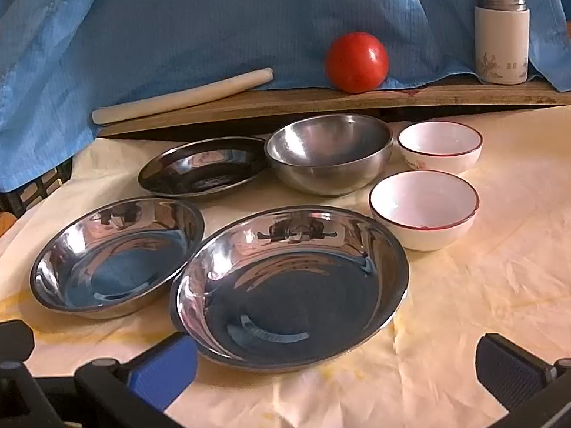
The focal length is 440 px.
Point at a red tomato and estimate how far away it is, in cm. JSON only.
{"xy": [356, 62], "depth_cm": 45.0}
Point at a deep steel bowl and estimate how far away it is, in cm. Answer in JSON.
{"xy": [330, 153], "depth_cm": 45.4}
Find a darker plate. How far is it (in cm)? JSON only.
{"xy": [205, 166], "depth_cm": 51.7}
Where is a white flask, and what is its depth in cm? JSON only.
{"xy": [500, 38], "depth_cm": 43.7}
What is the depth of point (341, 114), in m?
0.469
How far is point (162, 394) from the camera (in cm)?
9.7
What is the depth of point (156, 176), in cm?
48.7
